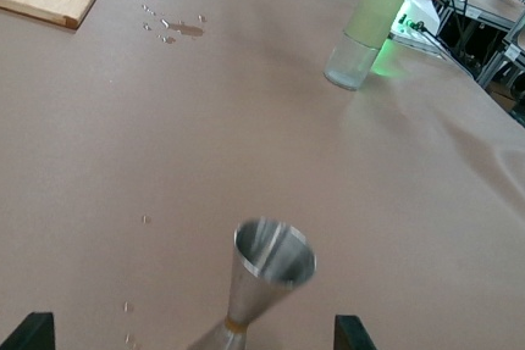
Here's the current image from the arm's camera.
Tell me the sideways distance I'd have to cover to line up with the jigger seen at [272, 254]. Answer in cm.

right 3.6

How far past the fingertips, in the pointing direction, is the jigger, in cm? Digits only.

10.4

